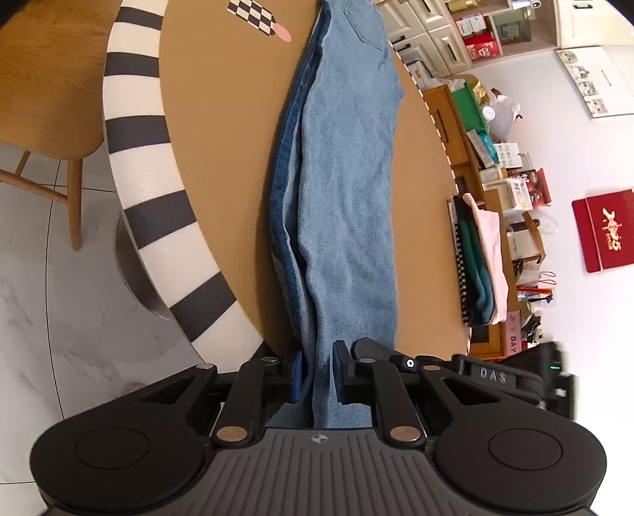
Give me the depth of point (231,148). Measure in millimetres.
Close to 156 mm.
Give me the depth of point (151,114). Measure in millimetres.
Close to 113 mm.
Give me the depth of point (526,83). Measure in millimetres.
Close to 1090 mm.
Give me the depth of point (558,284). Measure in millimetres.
Close to 1097 mm.
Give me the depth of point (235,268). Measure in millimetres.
Close to 150 mm.
